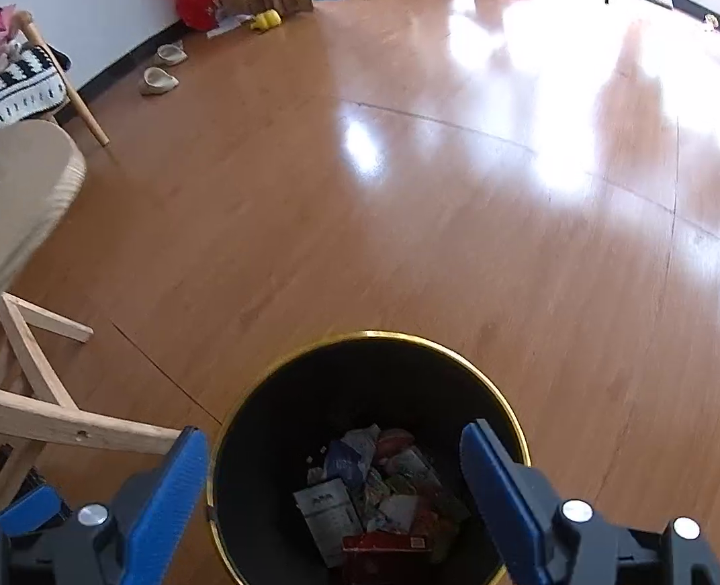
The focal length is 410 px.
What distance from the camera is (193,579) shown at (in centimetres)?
44.6

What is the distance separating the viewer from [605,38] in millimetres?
1181

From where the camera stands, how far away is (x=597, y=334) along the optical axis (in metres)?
0.567

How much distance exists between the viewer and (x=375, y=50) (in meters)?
1.219

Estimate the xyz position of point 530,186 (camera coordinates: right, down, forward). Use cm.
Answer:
(34.3, -21.7, 75.8)

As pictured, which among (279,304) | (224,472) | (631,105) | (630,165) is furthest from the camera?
(631,105)

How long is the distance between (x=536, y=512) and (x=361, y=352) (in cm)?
28.6

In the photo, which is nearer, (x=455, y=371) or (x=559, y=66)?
(x=455, y=371)

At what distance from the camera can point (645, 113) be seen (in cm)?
88.0

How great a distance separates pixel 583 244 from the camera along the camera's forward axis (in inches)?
26.12

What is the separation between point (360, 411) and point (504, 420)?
0.203 metres

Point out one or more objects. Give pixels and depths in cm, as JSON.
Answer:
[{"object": "red pack", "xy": [385, 559], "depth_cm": 37.9}, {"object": "bin", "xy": [369, 485], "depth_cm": 43.0}]

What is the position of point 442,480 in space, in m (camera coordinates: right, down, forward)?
(0.099, 0.218, 0.439)

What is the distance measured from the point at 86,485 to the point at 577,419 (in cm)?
79.8

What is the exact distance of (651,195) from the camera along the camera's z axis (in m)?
0.710

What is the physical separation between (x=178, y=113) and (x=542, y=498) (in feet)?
4.781

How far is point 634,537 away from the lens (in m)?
0.064
